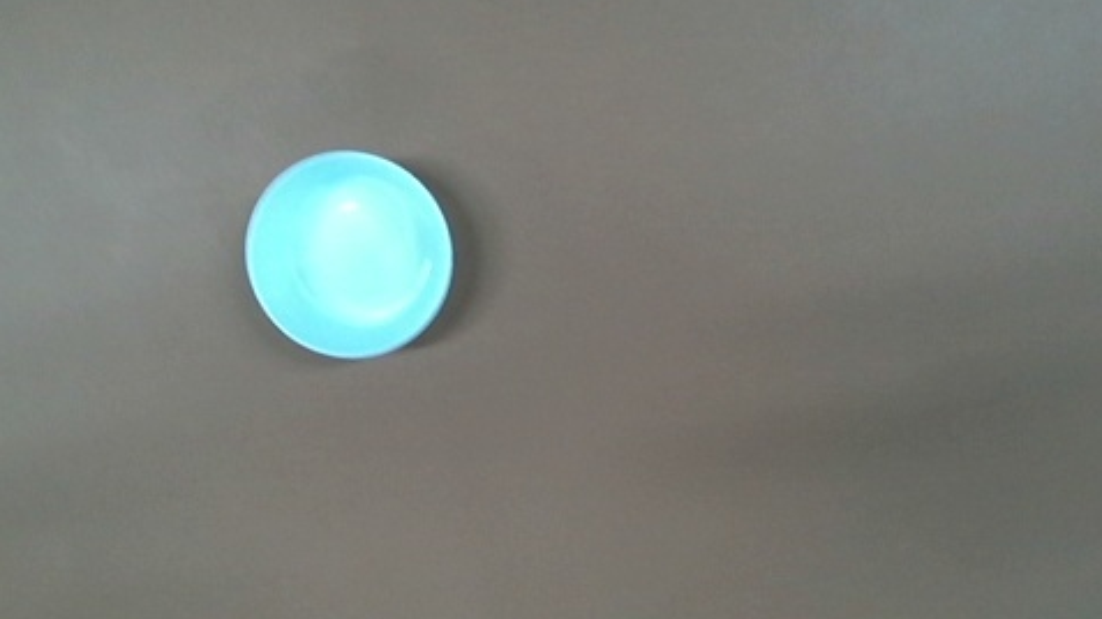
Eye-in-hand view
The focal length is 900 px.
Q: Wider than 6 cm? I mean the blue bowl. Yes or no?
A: yes
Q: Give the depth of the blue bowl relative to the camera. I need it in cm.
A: approx. 56.2 cm
